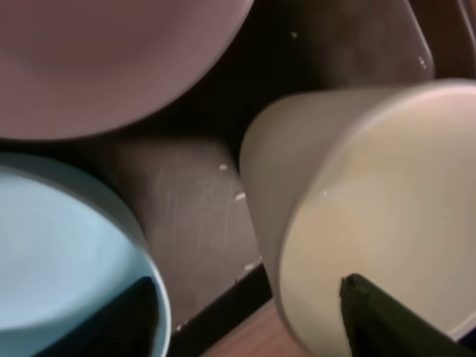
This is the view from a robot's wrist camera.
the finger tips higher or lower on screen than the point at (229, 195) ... lower
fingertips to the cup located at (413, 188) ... 2.3 in right, 0.8 in up and 1.1 in forward
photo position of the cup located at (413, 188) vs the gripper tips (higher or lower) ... higher
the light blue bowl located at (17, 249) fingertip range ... 4.0 in
